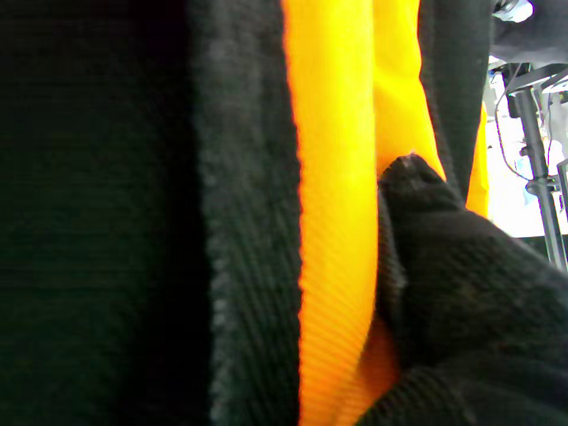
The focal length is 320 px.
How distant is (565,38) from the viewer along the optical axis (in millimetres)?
365

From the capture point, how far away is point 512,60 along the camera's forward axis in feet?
1.32

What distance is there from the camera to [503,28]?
1.247ft

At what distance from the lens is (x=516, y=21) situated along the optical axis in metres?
0.37

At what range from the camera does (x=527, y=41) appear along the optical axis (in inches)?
14.73

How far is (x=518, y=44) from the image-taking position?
14.93 inches

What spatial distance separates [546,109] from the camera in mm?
851

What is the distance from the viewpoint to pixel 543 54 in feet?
1.25

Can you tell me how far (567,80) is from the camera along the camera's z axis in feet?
2.42
